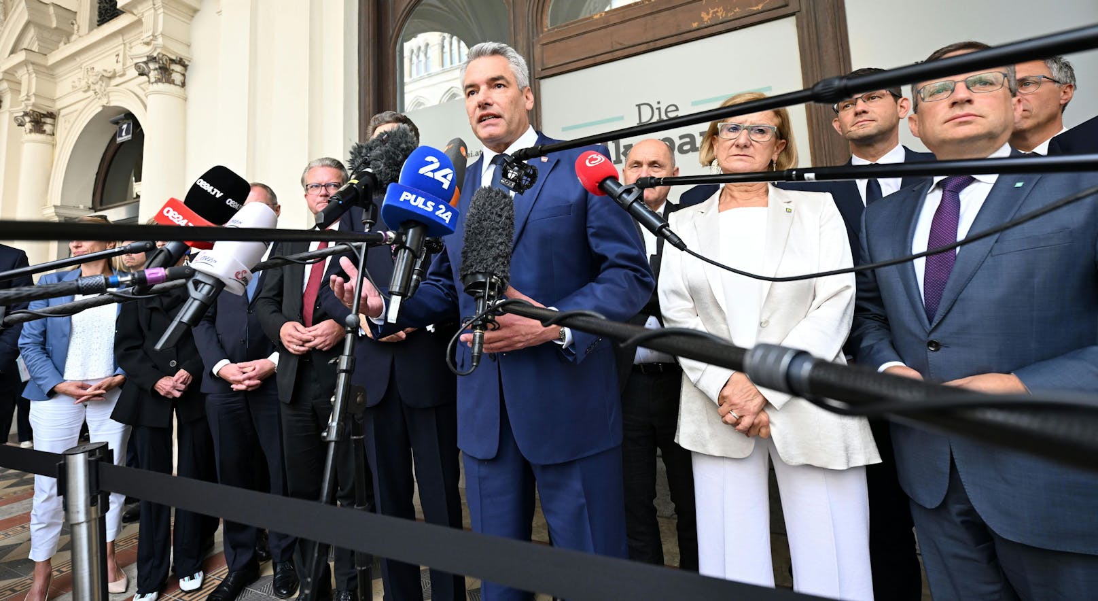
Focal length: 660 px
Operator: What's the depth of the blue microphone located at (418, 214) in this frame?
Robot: 98.4cm from the camera.
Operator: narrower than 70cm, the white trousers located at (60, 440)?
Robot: yes
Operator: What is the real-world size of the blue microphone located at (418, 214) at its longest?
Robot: I'd guess 27.1cm.
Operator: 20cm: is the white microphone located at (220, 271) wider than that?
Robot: no
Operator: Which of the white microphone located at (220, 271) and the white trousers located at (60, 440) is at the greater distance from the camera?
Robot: The white trousers is the farther one.
